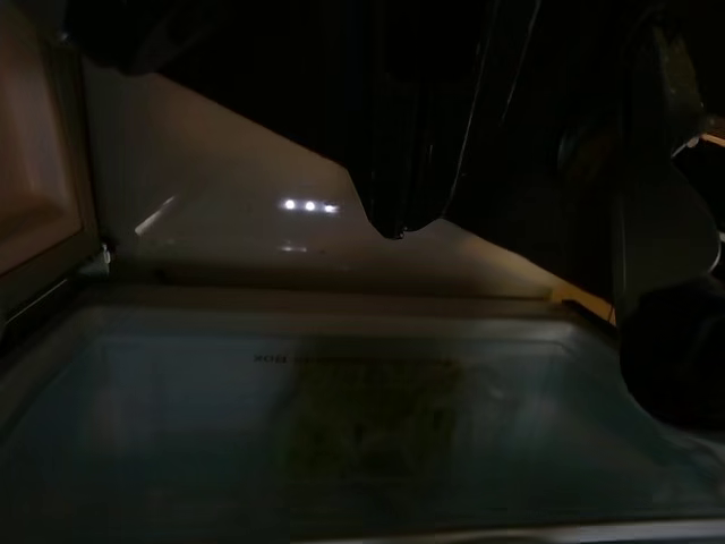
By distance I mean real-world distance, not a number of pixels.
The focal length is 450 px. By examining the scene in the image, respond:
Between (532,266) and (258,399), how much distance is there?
36.8 cm

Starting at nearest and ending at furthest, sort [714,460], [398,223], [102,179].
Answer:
[398,223]
[714,460]
[102,179]

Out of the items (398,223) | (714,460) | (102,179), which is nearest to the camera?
(398,223)

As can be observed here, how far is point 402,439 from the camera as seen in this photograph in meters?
0.369

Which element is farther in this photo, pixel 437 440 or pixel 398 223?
pixel 437 440

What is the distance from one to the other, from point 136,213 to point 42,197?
111 mm

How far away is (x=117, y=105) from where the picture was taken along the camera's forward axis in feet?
1.392

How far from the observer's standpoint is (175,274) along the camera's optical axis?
1.630 feet

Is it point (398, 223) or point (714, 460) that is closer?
point (398, 223)

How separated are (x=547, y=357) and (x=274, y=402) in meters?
0.288

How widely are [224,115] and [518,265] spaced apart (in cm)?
37.8

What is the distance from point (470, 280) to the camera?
0.552 metres

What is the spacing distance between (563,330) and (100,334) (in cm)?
48.0

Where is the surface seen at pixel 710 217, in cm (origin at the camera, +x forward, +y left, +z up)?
(28.9, -22.8, 4.1)

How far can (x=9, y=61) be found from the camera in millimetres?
323

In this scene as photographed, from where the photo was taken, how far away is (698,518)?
0.291 meters

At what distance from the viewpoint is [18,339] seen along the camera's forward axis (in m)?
0.349

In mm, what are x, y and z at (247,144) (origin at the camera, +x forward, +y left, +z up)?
(456, 120, 139)

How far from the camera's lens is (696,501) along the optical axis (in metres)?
0.300

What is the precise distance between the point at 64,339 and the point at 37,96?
0.197 meters

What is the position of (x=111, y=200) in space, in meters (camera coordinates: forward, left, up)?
(0.458, 0.262, 0.083)

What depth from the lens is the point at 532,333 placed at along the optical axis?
0.498 metres
